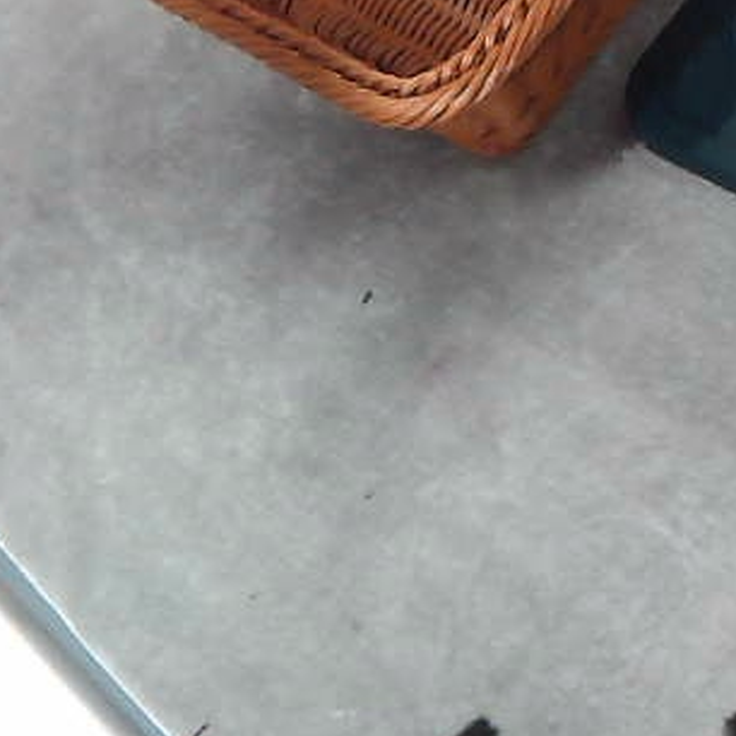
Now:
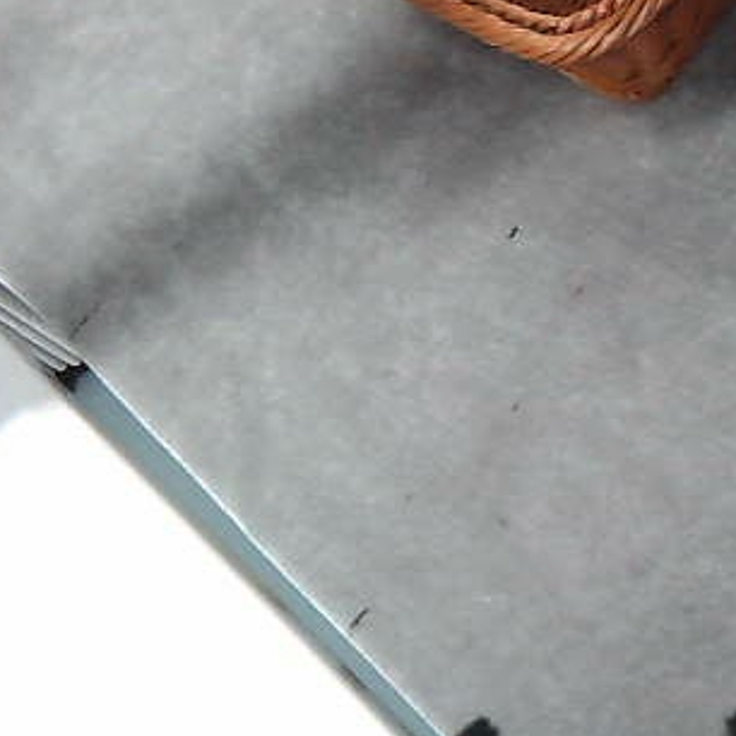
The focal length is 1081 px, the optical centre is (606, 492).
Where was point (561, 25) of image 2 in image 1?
[405, 87]
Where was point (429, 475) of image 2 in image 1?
[276, 570]
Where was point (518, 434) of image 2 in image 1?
[372, 526]
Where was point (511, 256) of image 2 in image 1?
[364, 324]
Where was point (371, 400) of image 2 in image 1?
[213, 484]
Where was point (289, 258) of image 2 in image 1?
[124, 320]
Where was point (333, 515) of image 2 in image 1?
[171, 615]
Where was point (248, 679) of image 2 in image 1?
out of view
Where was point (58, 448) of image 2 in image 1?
out of view
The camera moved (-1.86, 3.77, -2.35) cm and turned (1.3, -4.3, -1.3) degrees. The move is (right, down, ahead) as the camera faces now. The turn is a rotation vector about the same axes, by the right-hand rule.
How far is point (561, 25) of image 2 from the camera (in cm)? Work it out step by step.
Same point in image 1: (405, 87)
Lens distortion: small
Corrected for the turn = (405, 87) rotated by (-1.3, 4.3, 1.3) degrees = (498, 115)
Shift in y = 115 − 25 = 90 px
Pixels from centre = 115 − 492 = -377 px
Depth = (focal length × move down − pixels from centre × move ahead) ÷ shift = (1081 × 3.77 − (-377) × (-2.35)) ÷ 90 = (4075.37 − 885.95) ÷ 90 = 3189.42 ÷ 90 = 35.4 cm
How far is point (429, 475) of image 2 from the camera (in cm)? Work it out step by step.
Same point in image 1: (276, 570)
Lens distortion: small
Corrected for the turn = (276, 570) rotated by (-1.3, 4.3, 1.3) degrees = (360, 586)
Shift in y = 586 − 475 = 111 px
Pixels from centre = 586 − 492 = 94 px
Depth = (focal length × move down − pixels from centre × move ahead) ÷ shift = (1081 × 3.77 − 94 × (-2.35)) ÷ 111 = (4075.37 − (-220.9)) ÷ 111 = 4296.27 ÷ 111 = 38.7 cm
